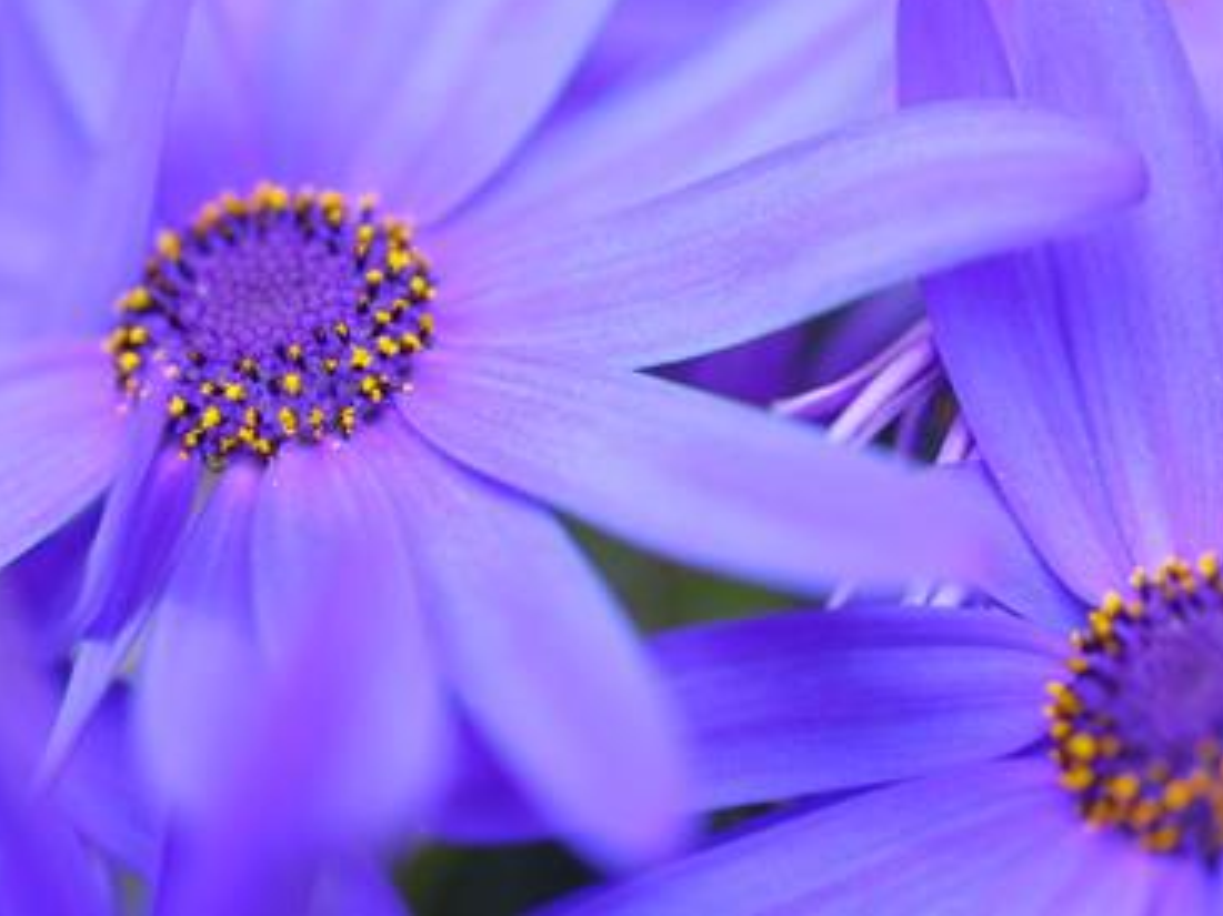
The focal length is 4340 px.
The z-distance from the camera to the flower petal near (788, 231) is 0.138 metres.
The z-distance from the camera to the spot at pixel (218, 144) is 0.163 metres.
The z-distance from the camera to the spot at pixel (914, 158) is 0.134 metres.
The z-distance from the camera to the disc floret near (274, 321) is 0.155 metres.
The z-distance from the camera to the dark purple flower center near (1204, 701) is 0.142 metres.
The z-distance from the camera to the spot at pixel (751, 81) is 0.152 metres.
